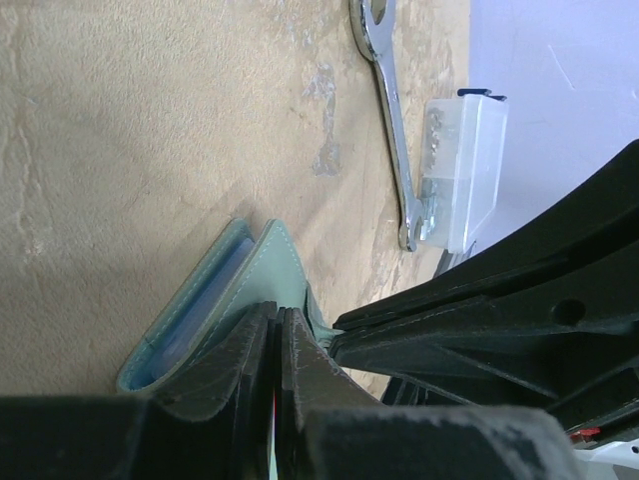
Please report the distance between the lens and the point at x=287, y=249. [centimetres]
Roughly 16.3 centimetres from the viewpoint.

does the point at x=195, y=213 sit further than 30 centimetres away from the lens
no

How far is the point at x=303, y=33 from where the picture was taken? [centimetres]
That's 19.1 centimetres.

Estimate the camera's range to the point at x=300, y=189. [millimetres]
Looks like 208 millimetres.

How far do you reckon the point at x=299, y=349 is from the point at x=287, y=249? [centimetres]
~6.8 centimetres

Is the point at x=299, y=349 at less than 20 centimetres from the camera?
yes

